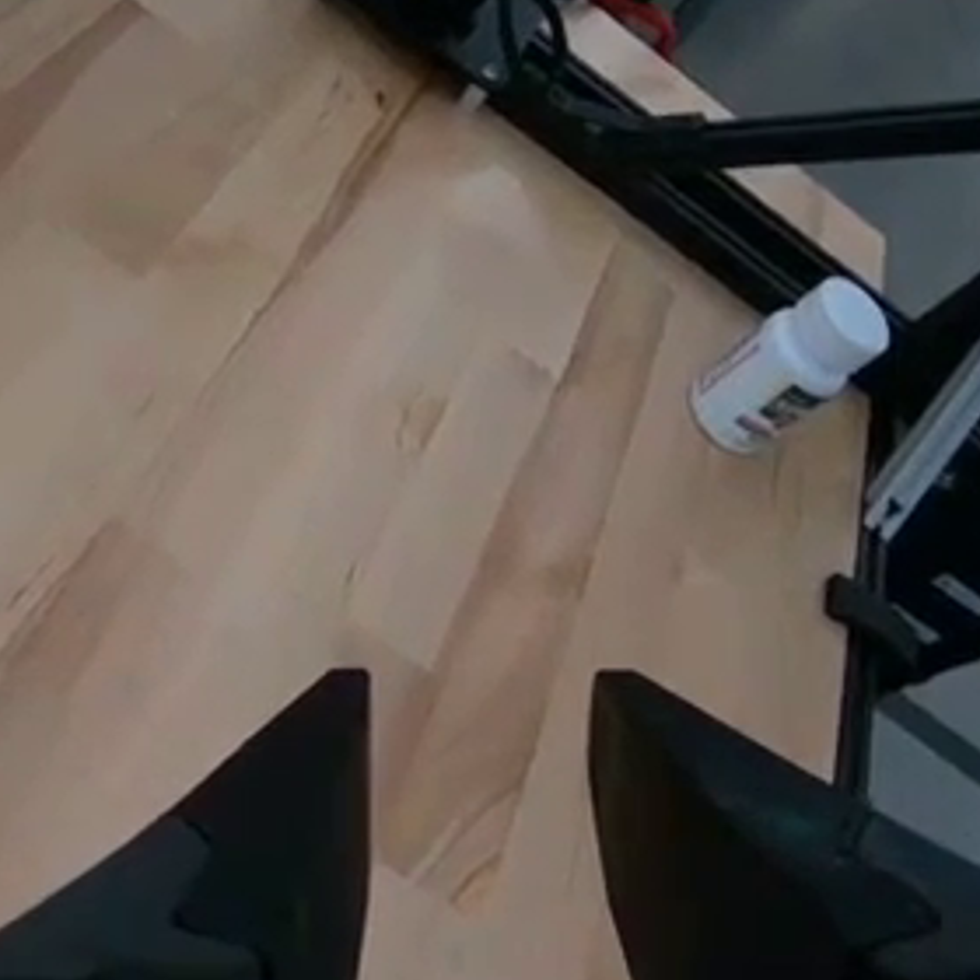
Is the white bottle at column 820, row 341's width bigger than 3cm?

Yes.

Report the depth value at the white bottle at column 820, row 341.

Looks like 0.546m.

